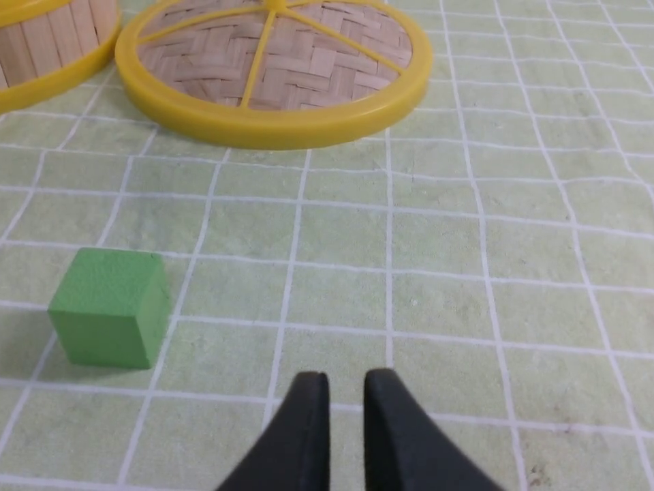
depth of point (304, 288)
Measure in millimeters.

The depth is 298 mm.

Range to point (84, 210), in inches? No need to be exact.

Point (84, 210) sits about 13 in away.

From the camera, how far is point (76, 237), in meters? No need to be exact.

That's 0.32 m.

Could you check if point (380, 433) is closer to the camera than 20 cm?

yes

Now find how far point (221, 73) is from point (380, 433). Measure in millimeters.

Around 347 mm.

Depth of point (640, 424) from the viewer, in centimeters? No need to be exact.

About 25 cm from the camera.

